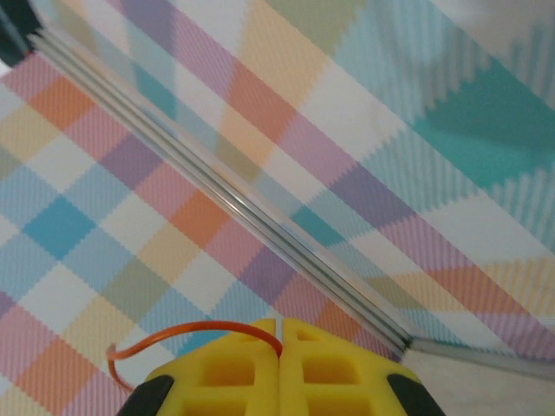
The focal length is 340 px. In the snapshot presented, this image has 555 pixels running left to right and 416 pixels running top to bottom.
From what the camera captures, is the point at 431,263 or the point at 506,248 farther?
the point at 431,263

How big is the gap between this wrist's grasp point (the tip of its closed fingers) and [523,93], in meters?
0.225

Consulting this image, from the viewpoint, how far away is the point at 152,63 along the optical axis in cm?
49.4

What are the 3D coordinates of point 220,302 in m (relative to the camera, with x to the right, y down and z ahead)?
(-0.099, 0.174, 0.640)

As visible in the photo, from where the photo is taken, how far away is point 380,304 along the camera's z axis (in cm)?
66.1

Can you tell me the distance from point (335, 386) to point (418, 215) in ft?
1.144

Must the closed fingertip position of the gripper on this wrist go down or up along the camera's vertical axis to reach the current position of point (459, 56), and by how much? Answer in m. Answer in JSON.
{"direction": "up", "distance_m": 0.135}

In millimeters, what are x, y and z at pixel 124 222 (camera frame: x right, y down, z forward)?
(-278, 24, 633)

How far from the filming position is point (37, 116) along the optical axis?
641mm

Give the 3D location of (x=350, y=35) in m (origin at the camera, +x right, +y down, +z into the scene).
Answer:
(0.059, -0.133, 0.259)

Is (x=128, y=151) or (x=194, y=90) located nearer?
(x=194, y=90)

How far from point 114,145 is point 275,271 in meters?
0.403

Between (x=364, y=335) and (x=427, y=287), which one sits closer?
(x=427, y=287)

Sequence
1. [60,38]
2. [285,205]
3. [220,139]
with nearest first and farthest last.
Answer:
[220,139], [285,205], [60,38]

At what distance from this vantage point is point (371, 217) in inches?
17.27

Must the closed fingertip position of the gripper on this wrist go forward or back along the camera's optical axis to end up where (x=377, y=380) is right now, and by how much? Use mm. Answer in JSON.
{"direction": "back", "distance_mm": 32}

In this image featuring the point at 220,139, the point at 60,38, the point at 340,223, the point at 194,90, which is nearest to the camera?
the point at 194,90

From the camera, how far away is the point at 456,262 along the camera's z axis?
15.57 inches

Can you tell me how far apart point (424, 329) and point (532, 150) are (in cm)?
46.8

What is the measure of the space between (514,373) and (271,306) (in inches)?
15.28

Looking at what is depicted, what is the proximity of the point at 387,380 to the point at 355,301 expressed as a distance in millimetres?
661

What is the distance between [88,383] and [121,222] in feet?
0.901

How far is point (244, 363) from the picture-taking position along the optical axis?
7.2 centimetres

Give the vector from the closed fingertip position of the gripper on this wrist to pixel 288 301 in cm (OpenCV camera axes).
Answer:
(2.8, 14.6, 58.0)

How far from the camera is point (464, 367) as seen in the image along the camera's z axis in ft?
1.657

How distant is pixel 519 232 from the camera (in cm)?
30.2

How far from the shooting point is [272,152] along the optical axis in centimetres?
47.3
